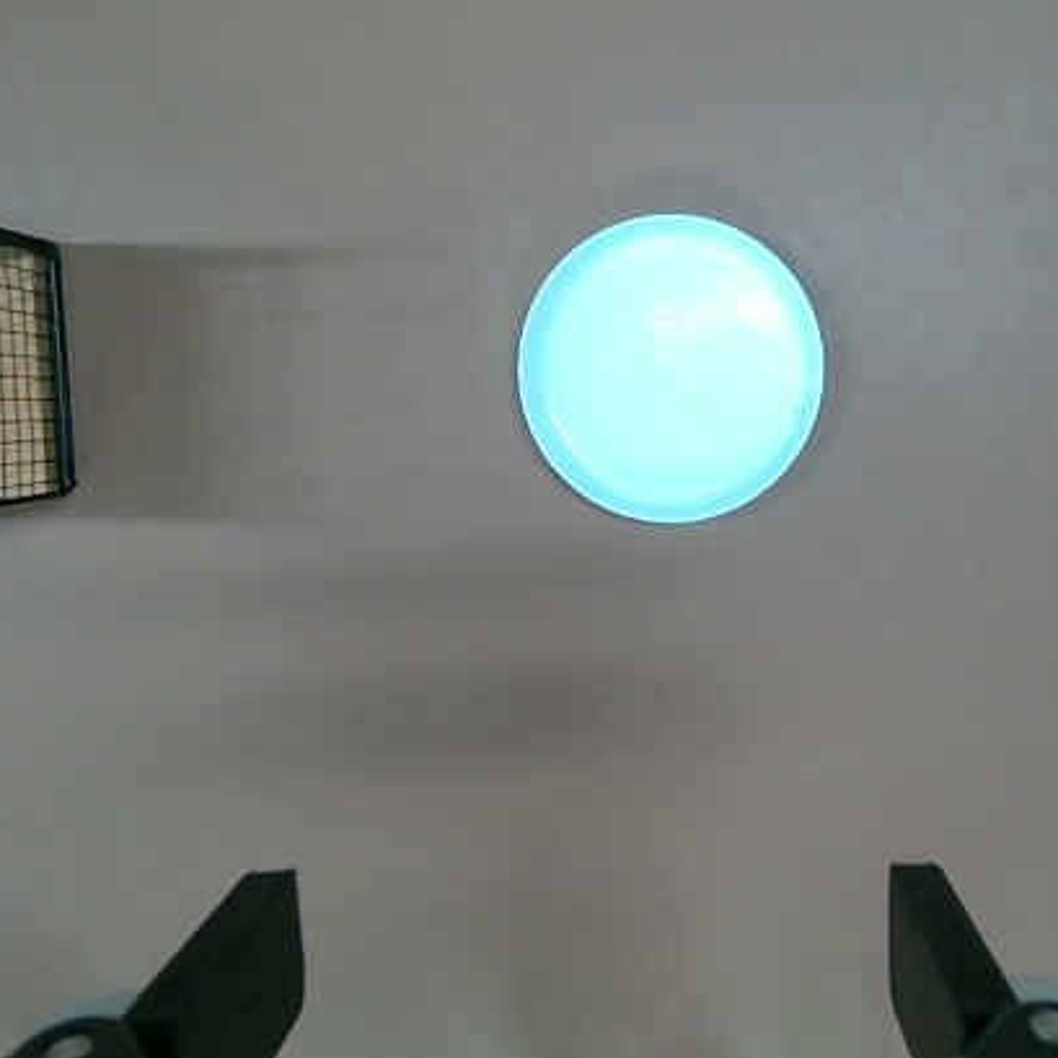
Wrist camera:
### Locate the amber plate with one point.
Not in view.

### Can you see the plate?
Yes.

